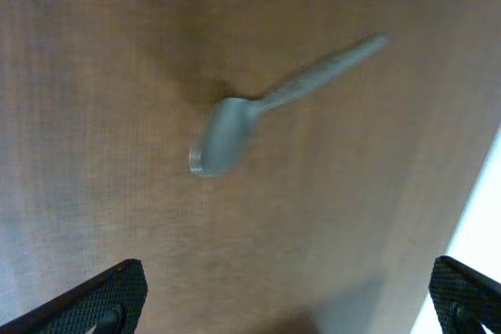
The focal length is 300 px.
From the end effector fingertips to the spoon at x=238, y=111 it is 8 centimeters.
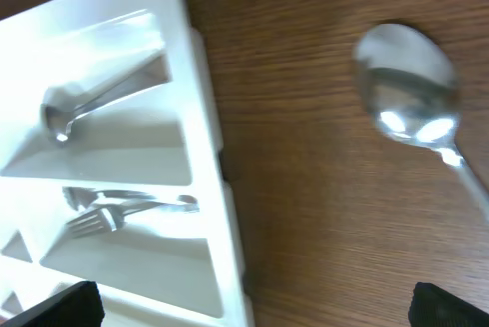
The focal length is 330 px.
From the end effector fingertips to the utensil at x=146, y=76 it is 19 centimeters.
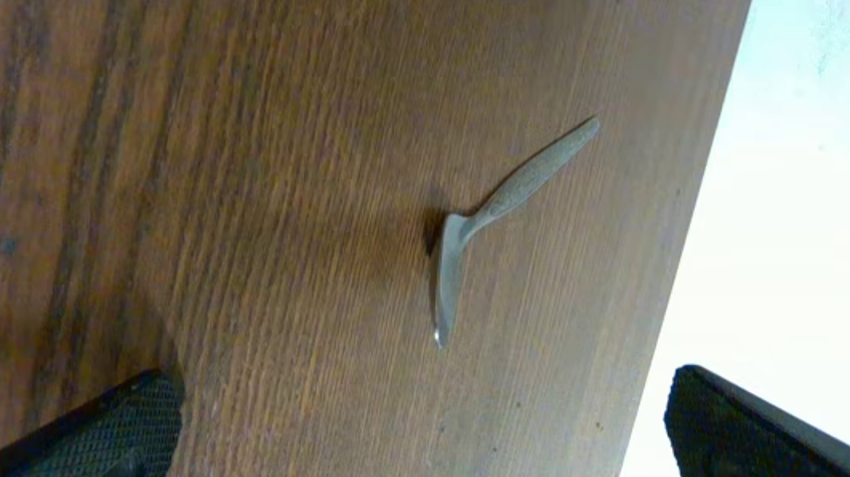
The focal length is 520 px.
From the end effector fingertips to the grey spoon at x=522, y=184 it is 10 centimeters.
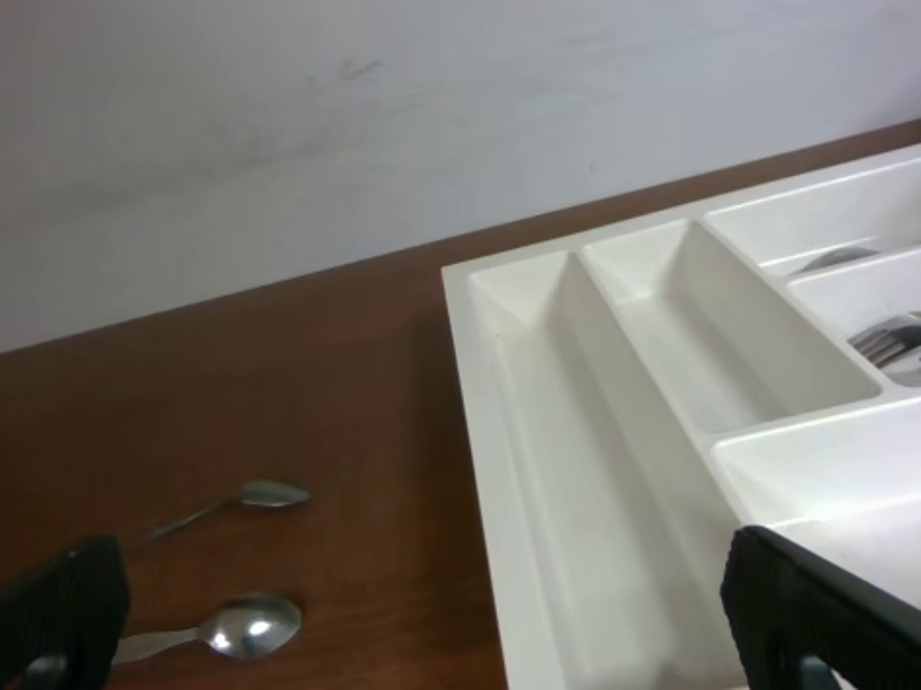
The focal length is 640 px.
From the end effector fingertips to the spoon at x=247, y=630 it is 23 centimeters.
